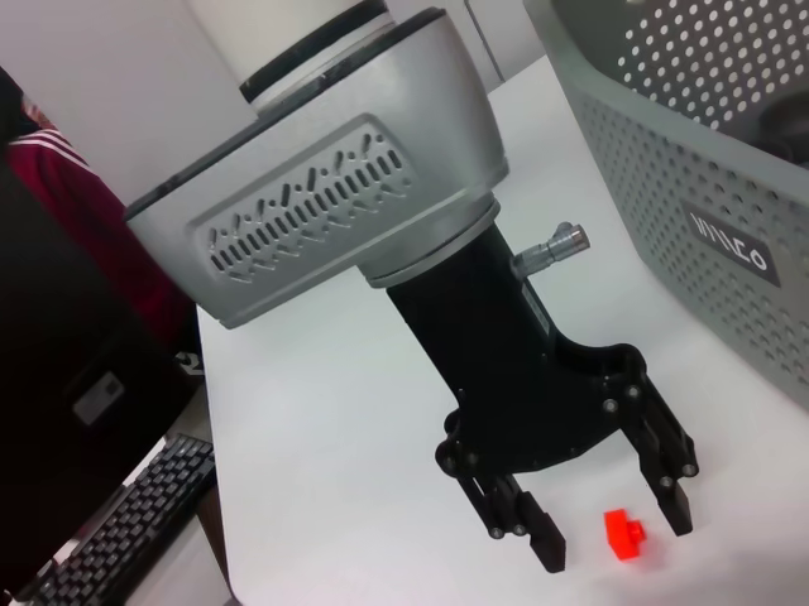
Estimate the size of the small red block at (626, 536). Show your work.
Actual span: about 2.0 cm
Edges: (621, 509), (631, 558)
Span in the image = sqrt((631 - 621)^2 + (558 - 509)^2) = 50 px
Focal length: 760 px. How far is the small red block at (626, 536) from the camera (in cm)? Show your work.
Depth = focal length * actual span / span in the image = 760 * 2.0 / 50 = 30.4 cm
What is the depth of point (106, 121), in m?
0.71
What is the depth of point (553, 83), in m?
0.69
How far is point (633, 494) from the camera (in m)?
0.35
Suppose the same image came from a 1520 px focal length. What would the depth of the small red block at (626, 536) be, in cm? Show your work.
Depth = focal length * actual span / span in the image = 1520 * 2.0 / 50 = 60.8 cm
